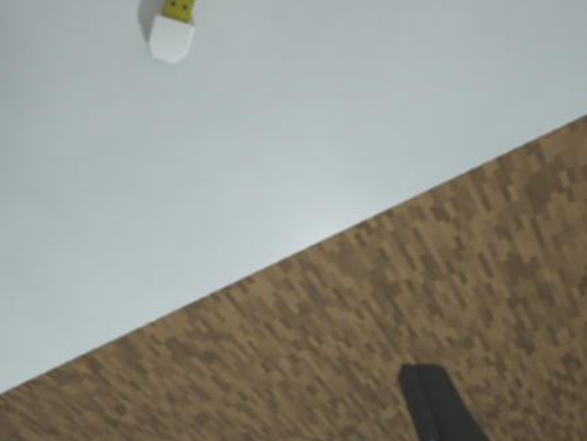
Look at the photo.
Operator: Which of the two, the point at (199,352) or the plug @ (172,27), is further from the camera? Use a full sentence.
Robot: Comparing the point at (199,352) with the plug @ (172,27), the object at greater depth is the point at (199,352).
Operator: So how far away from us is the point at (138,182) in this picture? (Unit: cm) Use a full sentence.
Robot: The depth of the point at (138,182) is 29.5 cm.
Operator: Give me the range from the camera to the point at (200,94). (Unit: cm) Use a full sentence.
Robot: From the lens, the point at (200,94) is about 27.1 cm away.
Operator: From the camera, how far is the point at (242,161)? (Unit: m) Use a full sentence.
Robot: Seen from the camera, the point at (242,161) lies at a depth of 0.298 m.
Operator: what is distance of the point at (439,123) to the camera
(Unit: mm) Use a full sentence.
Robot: The point at (439,123) is at a depth of 303 mm.
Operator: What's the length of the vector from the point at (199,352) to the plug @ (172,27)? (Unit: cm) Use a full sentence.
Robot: Measured in 3D, the distance from the point at (199,352) to the plug @ (172,27) is 127.3 cm.
